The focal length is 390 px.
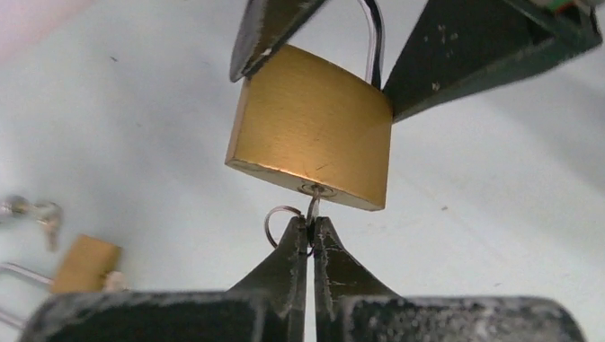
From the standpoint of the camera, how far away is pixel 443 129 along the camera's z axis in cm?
35.6

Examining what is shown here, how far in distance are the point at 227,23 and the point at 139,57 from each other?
11.7 centimetres

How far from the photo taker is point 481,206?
316 millimetres

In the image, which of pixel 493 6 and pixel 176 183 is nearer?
pixel 493 6

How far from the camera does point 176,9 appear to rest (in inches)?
20.34

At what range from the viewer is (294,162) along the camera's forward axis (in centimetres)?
13.5

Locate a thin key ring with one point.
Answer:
(279, 223)

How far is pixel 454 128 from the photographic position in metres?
0.35

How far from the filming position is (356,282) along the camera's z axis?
0.273 ft

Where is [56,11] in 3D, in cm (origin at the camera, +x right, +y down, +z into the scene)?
(-33.7, -21.9, 54.3)

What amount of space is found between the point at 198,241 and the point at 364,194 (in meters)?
0.25

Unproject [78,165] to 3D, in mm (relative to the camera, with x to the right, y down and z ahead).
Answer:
(-242, -6, 427)

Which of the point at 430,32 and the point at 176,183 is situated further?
the point at 176,183

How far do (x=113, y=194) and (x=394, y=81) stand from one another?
1.088 feet

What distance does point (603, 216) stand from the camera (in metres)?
0.29

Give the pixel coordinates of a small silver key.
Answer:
(314, 205)

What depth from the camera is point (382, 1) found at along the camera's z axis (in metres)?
0.44

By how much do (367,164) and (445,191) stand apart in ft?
0.67

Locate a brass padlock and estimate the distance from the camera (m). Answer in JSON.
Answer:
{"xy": [307, 146], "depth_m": 0.139}
